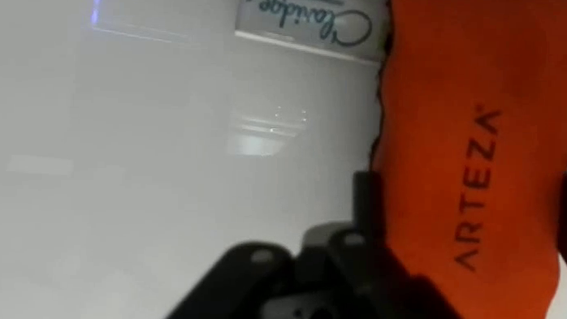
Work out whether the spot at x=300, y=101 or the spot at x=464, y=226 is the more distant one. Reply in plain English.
The spot at x=300, y=101 is deeper.
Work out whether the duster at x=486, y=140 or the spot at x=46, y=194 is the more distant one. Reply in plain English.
The spot at x=46, y=194 is deeper.
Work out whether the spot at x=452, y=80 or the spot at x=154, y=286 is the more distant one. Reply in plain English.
The spot at x=154, y=286 is deeper.
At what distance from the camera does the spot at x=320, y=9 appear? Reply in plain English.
Around 6.8 inches.
